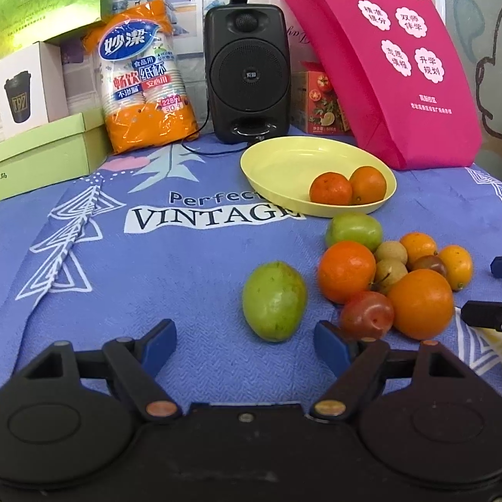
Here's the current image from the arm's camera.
After turning the image 90 degrees clockwise, is the black speaker at pixel column 248, row 72 below or above the red plum at pixel column 367, row 316?
Answer: above
If the red plum at pixel column 367, row 316 started tipping sideways toward the green mango at pixel column 275, row 301, which side of the red plum at pixel column 367, row 316, left or right as the camera sees it, would need a brace?
Answer: left
Raising the minimum range of a depth filter until one of the round green fruit at pixel column 354, row 232 or the black speaker at pixel column 248, row 72 is dropped, which goes first?
Answer: the round green fruit
To bring the camera into contact with one of the black speaker at pixel column 248, row 72 or the green mango at pixel column 275, row 301, which needs more travel?
Answer: the black speaker
If the round green fruit at pixel column 354, row 232 tows the green mango at pixel column 275, row 301 behind it, which way is the pair heading in the image, right or left?
Answer: right
